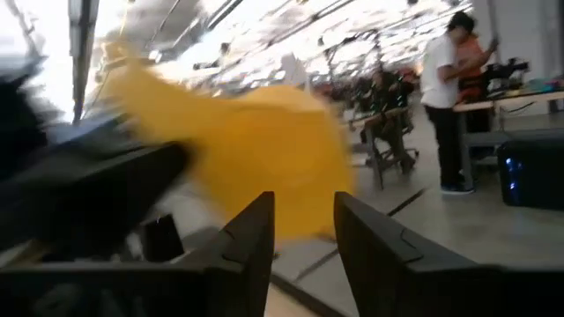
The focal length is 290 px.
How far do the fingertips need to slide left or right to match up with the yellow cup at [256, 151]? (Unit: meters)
Left 0.022 metres
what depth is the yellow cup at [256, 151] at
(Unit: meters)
~0.138 metres
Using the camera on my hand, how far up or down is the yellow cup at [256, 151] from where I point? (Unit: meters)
Up 0.010 metres
